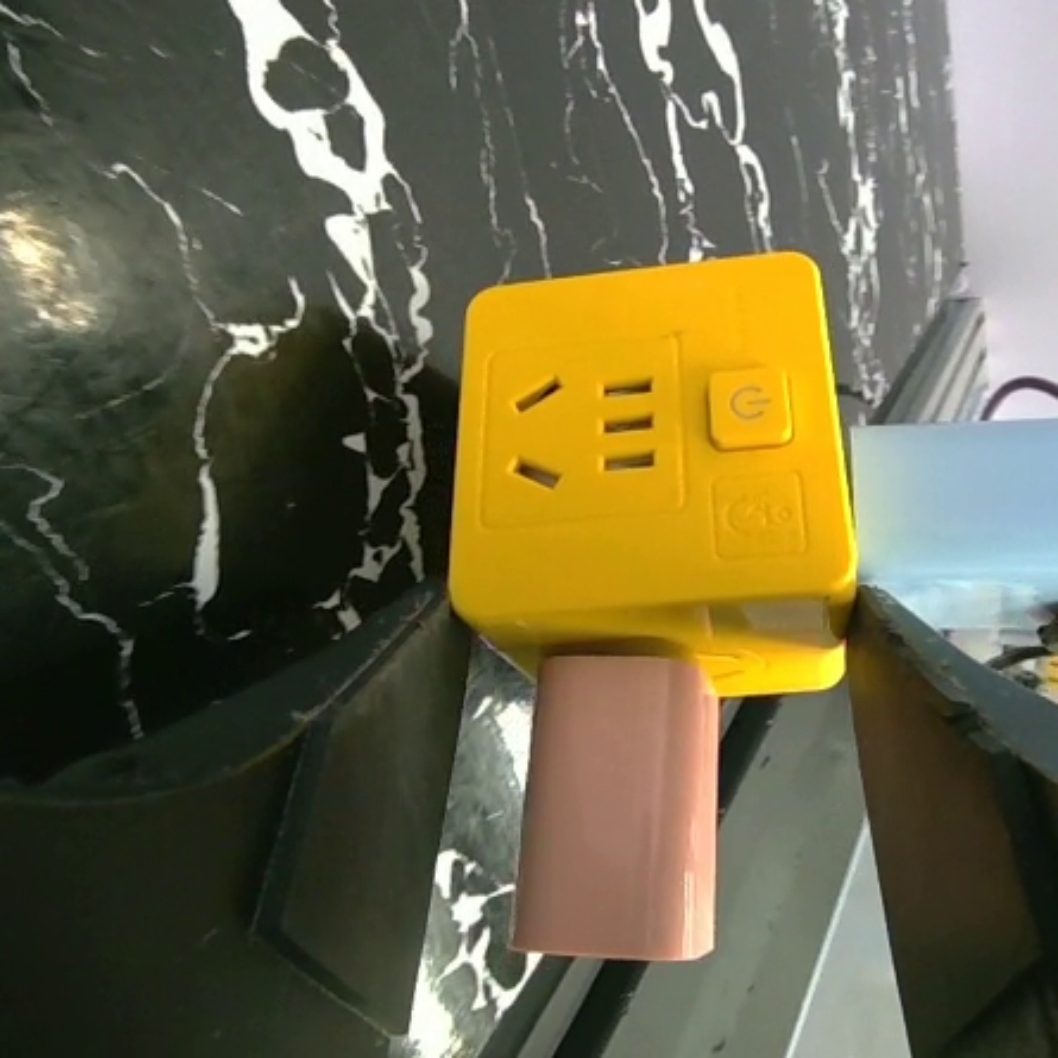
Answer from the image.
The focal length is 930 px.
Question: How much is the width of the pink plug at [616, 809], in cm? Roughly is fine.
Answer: 3cm

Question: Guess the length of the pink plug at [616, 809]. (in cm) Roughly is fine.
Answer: 4cm

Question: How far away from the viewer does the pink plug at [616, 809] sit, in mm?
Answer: 133mm

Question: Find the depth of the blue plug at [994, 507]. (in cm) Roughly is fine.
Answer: 14cm

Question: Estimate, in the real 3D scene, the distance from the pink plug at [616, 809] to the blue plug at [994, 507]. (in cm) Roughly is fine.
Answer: 7cm

